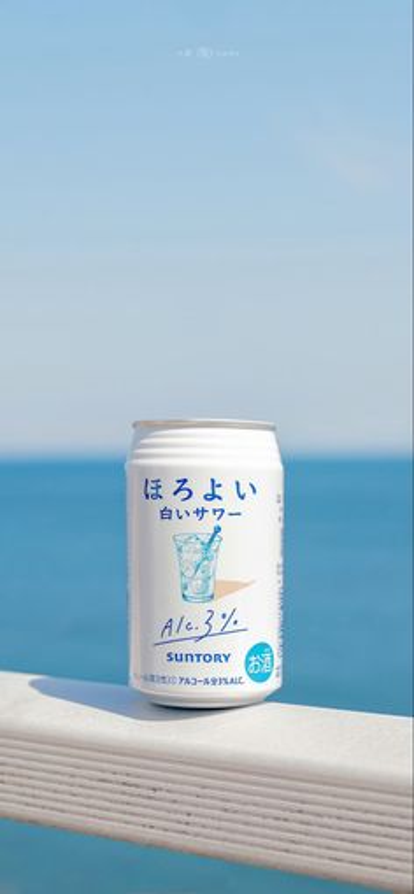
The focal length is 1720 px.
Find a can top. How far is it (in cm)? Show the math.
Pixel: (204, 423)
Edges: (132, 423), (274, 426)
Size in the image = √((274 − 132)² + (426 − 423)²) = 142 px
Real size ≈ 6.0 cm
Distance from the camera = focal length × real size / size in the image = 1720 × 6.0 / 142 = 72.7 cm
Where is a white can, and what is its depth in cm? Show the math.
Pixel: (204, 563)
Edges: (204, 419), (207, 707)
Size in the image = √((207 − 204)² + (707 − 419)²) = 288 px
Real size ≈ 12.2 cm
Distance from the camera = focal length × real size / size in the image = 1720 × 12.2 / 288 = 72.9 cm
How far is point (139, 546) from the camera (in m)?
0.74
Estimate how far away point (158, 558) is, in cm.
73.1
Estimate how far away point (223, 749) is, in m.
0.70
